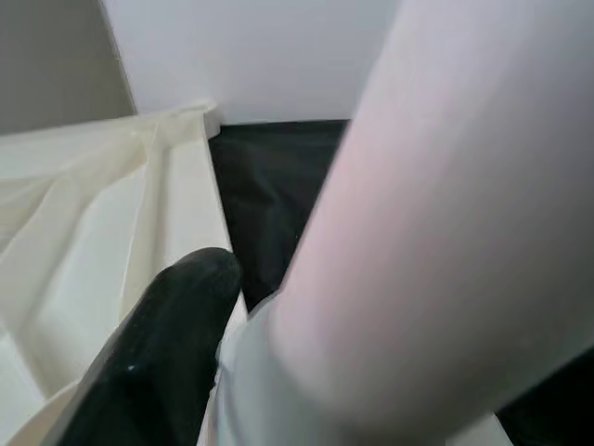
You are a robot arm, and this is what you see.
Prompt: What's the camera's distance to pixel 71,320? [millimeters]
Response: Pixel 71,320 sits about 191 mm away.

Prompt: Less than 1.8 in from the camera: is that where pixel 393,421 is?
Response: No.

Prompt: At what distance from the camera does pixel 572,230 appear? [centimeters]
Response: Pixel 572,230 sits about 5 cm away.

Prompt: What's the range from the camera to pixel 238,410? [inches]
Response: I'd say 3 in.

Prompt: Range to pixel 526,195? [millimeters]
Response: Depth: 48 mm.

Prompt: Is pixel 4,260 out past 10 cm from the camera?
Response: Yes.

